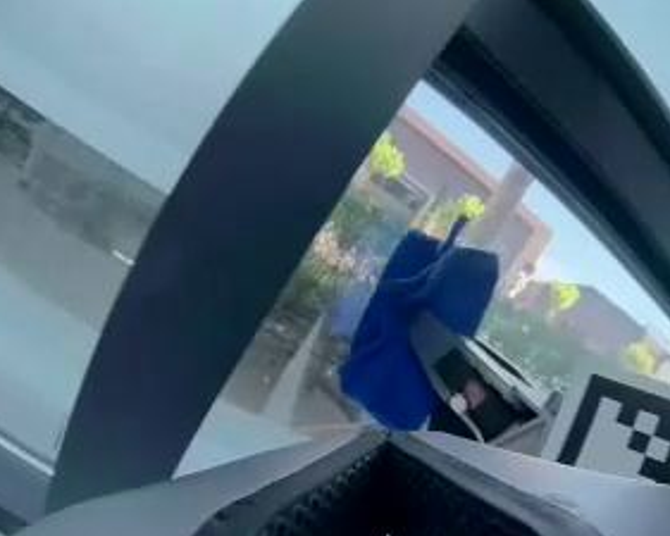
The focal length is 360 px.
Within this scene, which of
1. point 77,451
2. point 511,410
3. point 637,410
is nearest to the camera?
point 637,410

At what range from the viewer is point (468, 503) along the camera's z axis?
69mm

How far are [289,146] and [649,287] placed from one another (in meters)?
0.51

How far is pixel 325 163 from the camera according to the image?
0.19 m

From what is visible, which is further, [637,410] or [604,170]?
[604,170]

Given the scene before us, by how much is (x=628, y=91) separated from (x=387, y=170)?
9.32 inches

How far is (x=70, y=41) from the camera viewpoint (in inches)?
9.24

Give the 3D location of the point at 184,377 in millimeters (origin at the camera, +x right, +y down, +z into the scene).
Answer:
(-92, 67, 211)

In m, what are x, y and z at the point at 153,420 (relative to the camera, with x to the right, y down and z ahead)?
(-0.119, 0.099, 0.216)

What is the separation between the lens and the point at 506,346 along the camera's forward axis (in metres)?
0.44

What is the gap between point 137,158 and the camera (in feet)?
0.90

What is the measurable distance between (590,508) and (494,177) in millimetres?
348

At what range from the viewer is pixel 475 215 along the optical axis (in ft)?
1.20

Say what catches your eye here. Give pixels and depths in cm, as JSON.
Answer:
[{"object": "blue cloth", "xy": [406, 327], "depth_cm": 25.3}]

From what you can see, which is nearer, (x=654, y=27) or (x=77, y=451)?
(x=77, y=451)

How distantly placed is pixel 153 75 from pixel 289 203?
6.96 inches

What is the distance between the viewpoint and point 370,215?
35.0 cm

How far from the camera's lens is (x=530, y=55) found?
8.87 inches
